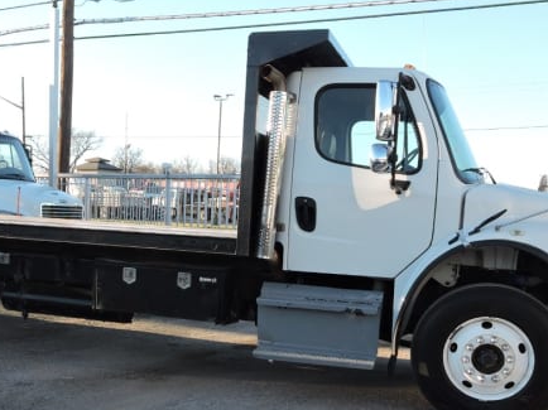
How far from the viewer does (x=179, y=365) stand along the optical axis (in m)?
7.17

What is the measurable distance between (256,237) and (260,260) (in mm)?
231

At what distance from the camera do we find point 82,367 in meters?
6.76

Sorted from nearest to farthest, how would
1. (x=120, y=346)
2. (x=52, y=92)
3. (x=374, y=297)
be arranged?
(x=374, y=297), (x=120, y=346), (x=52, y=92)

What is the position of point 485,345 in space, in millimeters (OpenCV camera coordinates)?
(1540, 1035, 5482)

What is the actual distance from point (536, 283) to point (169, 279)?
2990 mm

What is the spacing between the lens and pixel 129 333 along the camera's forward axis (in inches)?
348

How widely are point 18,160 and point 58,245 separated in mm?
5366

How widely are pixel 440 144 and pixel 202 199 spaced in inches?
312

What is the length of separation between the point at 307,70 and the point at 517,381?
116 inches

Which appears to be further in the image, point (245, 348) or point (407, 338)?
point (245, 348)

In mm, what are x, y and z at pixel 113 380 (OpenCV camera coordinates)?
(-1445, 1579, 6337)

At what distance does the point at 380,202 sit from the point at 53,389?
311cm

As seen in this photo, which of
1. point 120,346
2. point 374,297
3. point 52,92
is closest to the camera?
point 374,297

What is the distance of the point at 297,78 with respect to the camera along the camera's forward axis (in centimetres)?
622

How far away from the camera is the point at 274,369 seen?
7240 millimetres

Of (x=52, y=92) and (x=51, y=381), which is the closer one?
(x=51, y=381)

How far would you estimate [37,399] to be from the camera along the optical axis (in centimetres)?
555

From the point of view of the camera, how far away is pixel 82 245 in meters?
6.66

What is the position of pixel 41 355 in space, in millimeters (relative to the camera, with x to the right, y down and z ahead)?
(-2409, 1551, 7226)

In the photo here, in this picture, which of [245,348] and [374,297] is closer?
[374,297]

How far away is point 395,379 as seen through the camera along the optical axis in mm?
7023

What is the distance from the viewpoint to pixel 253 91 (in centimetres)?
583
